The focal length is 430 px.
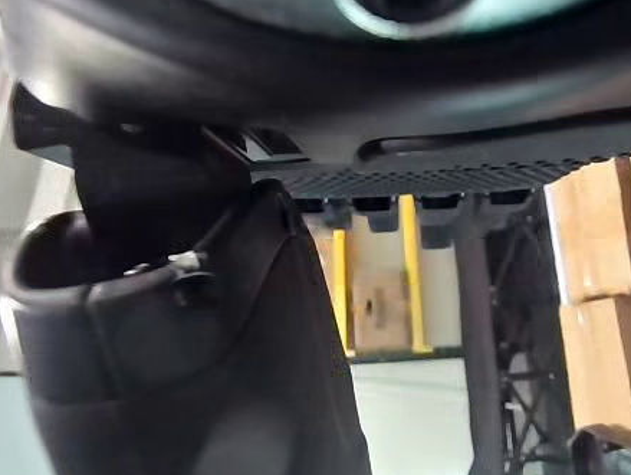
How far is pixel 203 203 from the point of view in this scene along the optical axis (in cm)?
6.3

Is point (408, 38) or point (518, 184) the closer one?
point (408, 38)

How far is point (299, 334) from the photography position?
68 millimetres

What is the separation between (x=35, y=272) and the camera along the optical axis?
2.40 inches

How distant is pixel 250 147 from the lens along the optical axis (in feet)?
0.216

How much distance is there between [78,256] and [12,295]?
11 mm

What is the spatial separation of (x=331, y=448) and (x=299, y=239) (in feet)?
0.118

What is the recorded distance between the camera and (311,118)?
55 millimetres

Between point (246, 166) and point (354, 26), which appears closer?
point (354, 26)

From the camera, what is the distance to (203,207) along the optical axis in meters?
0.063

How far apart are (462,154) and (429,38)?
0.071 feet

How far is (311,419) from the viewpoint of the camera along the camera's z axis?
0.221ft

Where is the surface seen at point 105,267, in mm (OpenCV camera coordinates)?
(-30, 4, 65)

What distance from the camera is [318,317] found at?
0.075 meters

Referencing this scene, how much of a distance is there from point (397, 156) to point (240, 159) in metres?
0.023

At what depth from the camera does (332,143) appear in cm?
6.3

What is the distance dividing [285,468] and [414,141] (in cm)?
5.2

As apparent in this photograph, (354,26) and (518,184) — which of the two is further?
(518,184)

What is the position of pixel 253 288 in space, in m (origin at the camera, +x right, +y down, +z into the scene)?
(-0.009, 0.007, 0.061)

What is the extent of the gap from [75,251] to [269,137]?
0.032 metres

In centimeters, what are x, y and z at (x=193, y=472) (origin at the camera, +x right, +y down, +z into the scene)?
(-1.6, 3.1, 5.6)
